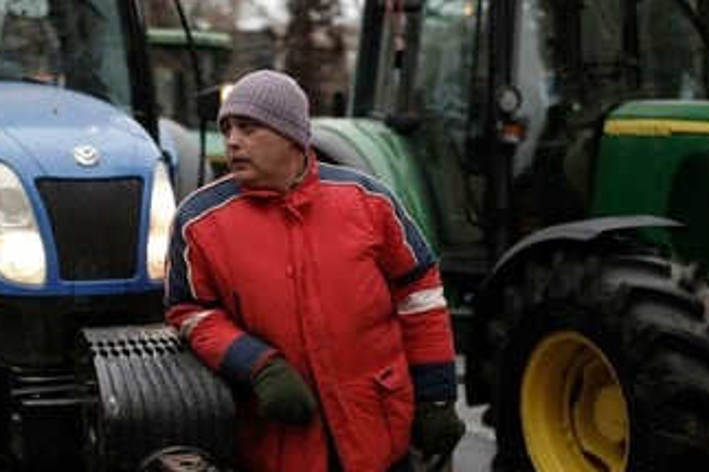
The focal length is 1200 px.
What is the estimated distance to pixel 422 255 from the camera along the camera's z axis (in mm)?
3004

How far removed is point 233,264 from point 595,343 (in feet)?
6.74

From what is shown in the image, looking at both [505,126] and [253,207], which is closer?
[253,207]

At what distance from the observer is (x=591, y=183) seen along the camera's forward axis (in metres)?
5.74

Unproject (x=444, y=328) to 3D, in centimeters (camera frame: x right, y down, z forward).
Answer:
(22, 23, 300)

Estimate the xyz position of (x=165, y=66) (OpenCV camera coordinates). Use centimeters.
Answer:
(-226, -203, 1425)

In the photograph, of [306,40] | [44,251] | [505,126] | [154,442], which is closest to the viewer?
[154,442]

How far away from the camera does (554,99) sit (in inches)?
235

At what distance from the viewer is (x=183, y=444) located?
2768 millimetres

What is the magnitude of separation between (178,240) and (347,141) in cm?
361

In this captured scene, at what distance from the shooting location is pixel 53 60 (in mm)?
4605

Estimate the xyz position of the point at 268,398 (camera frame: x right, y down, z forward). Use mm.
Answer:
(-191, 363, 2659)

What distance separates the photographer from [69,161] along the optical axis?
12.0 feet

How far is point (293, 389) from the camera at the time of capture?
105 inches

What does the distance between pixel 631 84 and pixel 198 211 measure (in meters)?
3.68

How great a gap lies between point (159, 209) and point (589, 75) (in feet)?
9.62

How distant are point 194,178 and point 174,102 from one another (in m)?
9.36

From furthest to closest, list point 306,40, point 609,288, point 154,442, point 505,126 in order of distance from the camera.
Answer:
point 306,40 → point 505,126 → point 609,288 → point 154,442

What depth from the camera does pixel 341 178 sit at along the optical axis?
2.99 metres

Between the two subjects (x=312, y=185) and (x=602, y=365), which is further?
(x=602, y=365)

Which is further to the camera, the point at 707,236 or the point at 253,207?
the point at 707,236

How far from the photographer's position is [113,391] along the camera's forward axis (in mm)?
2826

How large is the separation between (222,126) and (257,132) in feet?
0.53
